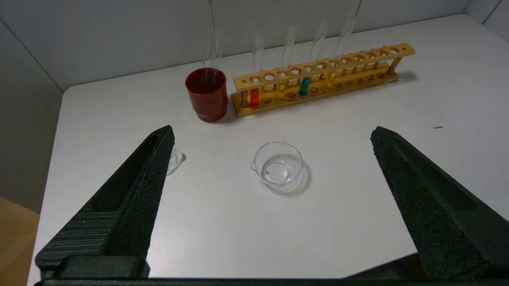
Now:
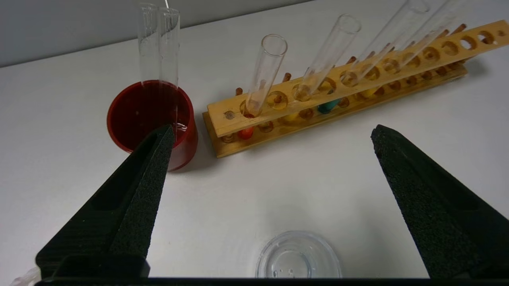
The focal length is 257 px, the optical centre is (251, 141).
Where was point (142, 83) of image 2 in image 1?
[202, 68]
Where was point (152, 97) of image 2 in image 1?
[206, 76]
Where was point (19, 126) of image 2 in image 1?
[132, 100]
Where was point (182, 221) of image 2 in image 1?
[215, 146]
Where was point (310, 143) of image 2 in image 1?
[294, 112]
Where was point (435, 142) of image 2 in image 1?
[376, 114]
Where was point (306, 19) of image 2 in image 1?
[296, 51]
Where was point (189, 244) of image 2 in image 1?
[219, 157]
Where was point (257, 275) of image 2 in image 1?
[256, 173]
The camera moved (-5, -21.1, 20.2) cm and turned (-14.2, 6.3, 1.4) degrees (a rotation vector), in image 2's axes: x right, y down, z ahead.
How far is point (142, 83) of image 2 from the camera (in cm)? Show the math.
In image 1: (202, 68)
Lens distortion: small
Without the rotation = (202, 68) rotated by (14.2, -6.3, -1.4) degrees = (162, -10)
Disparity in y = -10 - 83 = -93 px
Pixels from centre = -10 - 141 = -151 px
Depth = (focal length * move down - pixels from centre * move ahead) / disparity = (257 * (-21.1) - (-151) * 20.2) / (-93) = (-5422.7 - (-3050.2)) / (-93) = -2372.5 / (-93) = 25.5 cm
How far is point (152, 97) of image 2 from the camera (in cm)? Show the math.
In image 1: (206, 76)
Lens distortion: small
Without the rotation = (206, 76) rotated by (14.2, -6.3, -1.4) degrees = (167, 1)
Disparity in y = 1 - 97 = -96 px
Pixels from centre = 1 - 141 = -140 px
Depth = (focal length * move down - pixels from centre * move ahead) / disparity = (257 * (-21.1) - (-140) * 20.2) / (-96) = (-5422.7 - (-2828)) / (-96) = -2594.7 / (-96) = 27.0 cm
